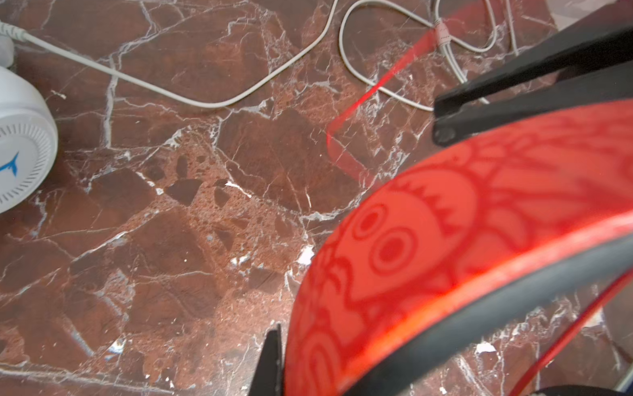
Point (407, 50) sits 14.3in from the camera.
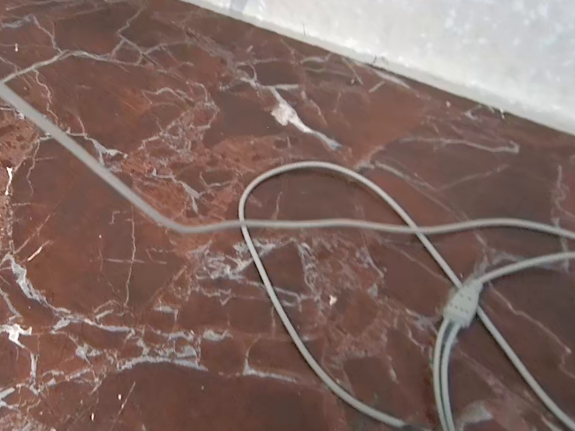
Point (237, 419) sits 11.4in from the camera.
